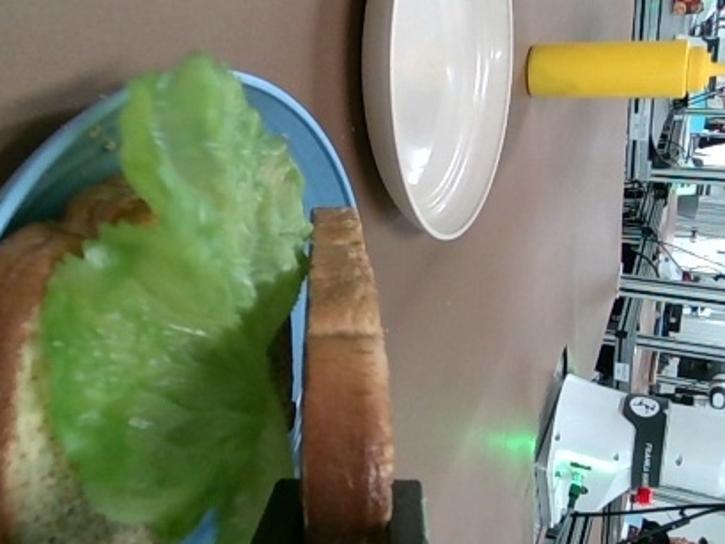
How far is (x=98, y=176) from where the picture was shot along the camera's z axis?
0.615 ft

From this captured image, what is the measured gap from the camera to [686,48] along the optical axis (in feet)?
1.814

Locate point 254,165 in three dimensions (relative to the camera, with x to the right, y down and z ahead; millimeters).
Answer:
(-30, -30, 196)

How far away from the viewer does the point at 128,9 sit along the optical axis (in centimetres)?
21.1

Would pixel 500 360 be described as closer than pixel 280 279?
No

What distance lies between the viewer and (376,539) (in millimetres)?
131

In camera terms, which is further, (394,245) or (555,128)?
(555,128)

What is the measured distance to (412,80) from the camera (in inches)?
15.09

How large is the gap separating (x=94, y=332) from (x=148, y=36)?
0.362 ft

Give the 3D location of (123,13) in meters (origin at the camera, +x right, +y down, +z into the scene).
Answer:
(-0.073, -0.079, 0.209)

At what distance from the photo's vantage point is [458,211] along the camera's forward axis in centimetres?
43.6

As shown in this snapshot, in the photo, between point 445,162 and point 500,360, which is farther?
point 500,360

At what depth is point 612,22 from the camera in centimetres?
104.1

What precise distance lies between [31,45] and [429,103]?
264 millimetres

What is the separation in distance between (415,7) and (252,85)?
0.188 meters

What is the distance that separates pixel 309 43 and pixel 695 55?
15.94 inches

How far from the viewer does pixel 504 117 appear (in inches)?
18.83

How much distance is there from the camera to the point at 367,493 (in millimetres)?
129

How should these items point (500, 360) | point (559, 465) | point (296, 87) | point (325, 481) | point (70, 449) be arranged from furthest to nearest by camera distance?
point (559, 465) > point (500, 360) > point (296, 87) > point (70, 449) > point (325, 481)

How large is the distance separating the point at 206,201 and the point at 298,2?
0.148 m

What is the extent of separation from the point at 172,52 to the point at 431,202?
0.215 m

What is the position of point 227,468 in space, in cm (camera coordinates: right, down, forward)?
(-3.5, 5.1, 18.0)

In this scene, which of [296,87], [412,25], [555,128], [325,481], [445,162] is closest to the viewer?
[325,481]
